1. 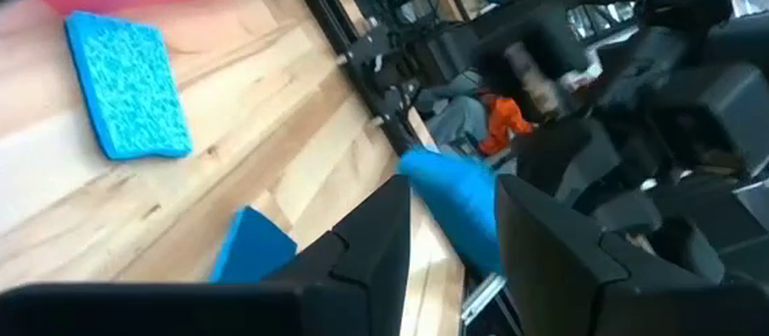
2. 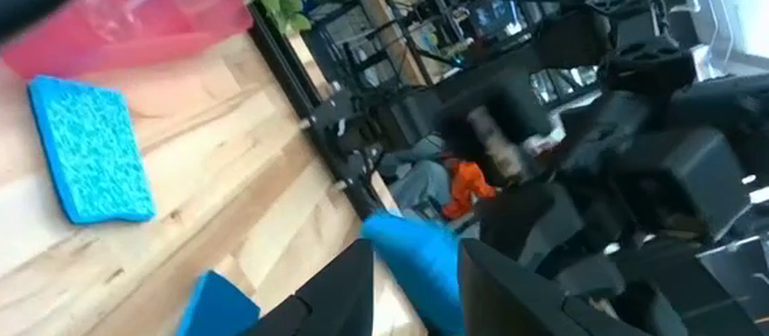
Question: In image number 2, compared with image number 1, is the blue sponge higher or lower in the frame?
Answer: Lower.

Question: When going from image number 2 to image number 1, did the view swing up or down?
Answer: Down.

